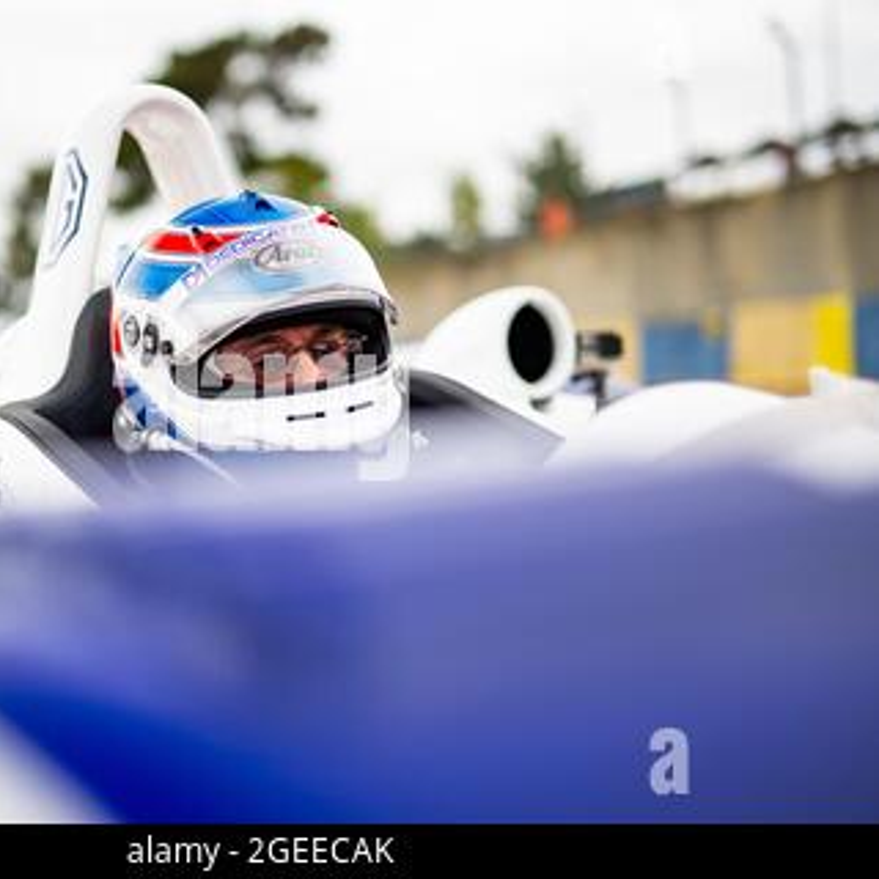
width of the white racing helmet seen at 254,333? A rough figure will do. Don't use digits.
Twenty-five centimetres
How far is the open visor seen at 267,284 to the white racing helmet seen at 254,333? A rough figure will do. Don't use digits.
Five centimetres
